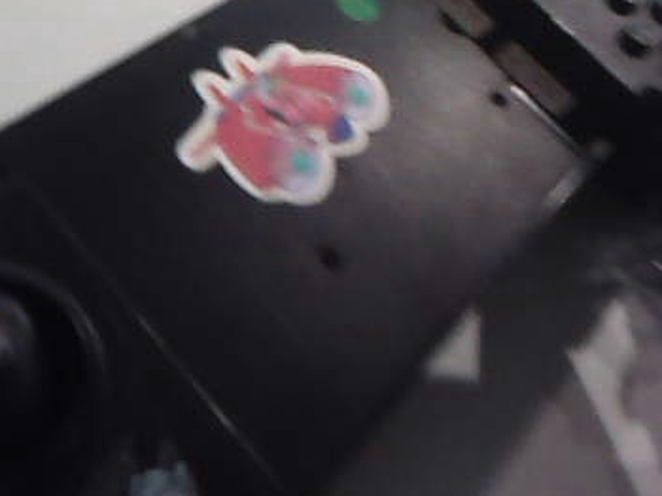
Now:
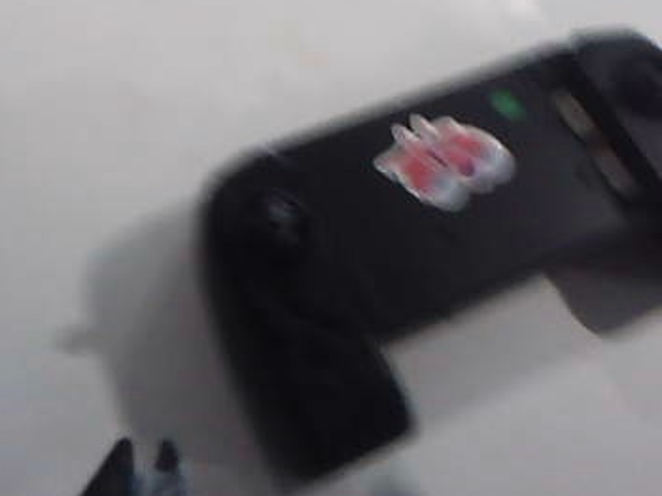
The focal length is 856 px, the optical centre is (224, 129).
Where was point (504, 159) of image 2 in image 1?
[381, 96]
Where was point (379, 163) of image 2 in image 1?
[187, 151]
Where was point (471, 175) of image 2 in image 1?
[343, 134]
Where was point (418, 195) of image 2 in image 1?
[269, 197]
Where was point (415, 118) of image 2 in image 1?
[226, 54]
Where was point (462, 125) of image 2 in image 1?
[306, 53]
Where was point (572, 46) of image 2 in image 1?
out of view
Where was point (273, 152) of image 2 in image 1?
out of view
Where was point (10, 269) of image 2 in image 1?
out of view
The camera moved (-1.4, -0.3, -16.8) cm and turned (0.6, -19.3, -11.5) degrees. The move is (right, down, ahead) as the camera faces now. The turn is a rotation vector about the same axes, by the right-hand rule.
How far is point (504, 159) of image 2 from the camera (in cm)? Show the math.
Same point in image 1: (381, 96)
Lens distortion: small
Without the rotation = (381, 96) rotated by (-0.6, 19.3, 11.5) degrees = (713, 169)
Parallax in x = 713 − 504 = 209 px
Pixels from centre = 713 − 224 = 489 px
Depth = (focal length × move right − pixels from centre × move ahead) ÷ parallax = (856 × (-1.4) − 489 × (-16.8)) ÷ 209 = (-1198.4 − (-8215.2)) ÷ 209 = 7016.8 ÷ 209 = 33.6 cm
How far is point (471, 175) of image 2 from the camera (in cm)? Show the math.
Same point in image 1: (343, 134)
Lens distortion: small
Without the rotation = (343, 134) rotated by (-0.6, 19.3, 11.5) degrees = (657, 202)
Parallax in x = 657 − 471 = 186 px
Pixels from centre = 657 − 224 = 433 px
Depth = (focal length × move right − pixels from centre × move ahead) ÷ parallax = (856 × (-1.4) − 433 × (-16.8)) ÷ 186 = (-1198.4 − (-7274.4)) ÷ 186 = 6076 ÷ 186 = 32.7 cm
